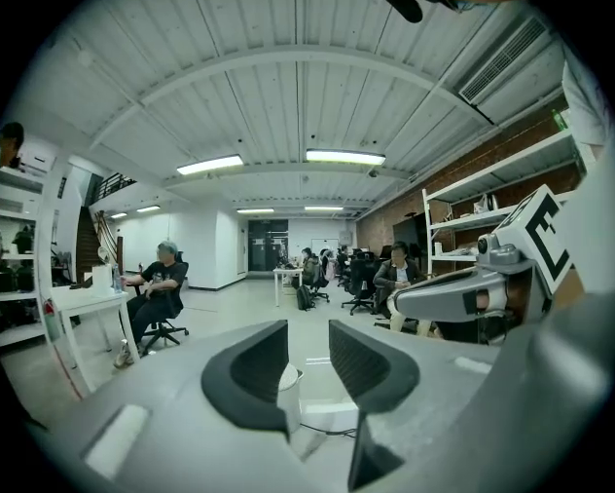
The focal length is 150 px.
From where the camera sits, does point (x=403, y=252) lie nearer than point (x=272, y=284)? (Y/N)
Y
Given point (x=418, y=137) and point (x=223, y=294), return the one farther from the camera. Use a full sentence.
Of point (x=418, y=137) and point (x=223, y=294), the more remote from the camera is point (x=223, y=294).
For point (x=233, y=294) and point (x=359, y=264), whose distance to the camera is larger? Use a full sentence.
Comparing point (x=359, y=264) and point (x=233, y=294), the more distant object is point (x=233, y=294).
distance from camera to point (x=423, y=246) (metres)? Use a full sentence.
Looking through the camera, point (x=423, y=246) is about 2.04 m away.
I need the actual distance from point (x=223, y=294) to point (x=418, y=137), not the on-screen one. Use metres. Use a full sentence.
The actual distance between point (x=223, y=294) and point (x=418, y=137) is close to 5.19 m.
